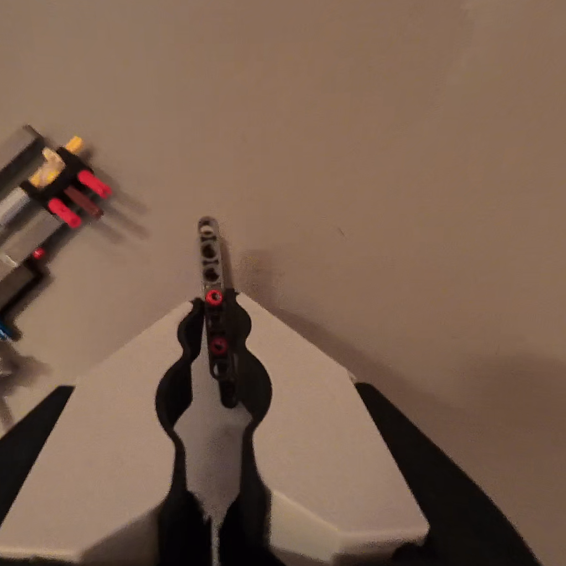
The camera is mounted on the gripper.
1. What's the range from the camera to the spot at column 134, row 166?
about 19.3 centimeters
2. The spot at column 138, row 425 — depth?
about 7.8 centimeters
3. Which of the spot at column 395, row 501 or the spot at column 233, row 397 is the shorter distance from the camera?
the spot at column 395, row 501
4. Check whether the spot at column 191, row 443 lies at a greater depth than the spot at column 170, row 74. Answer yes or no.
no
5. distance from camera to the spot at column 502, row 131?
about 21.8 centimeters
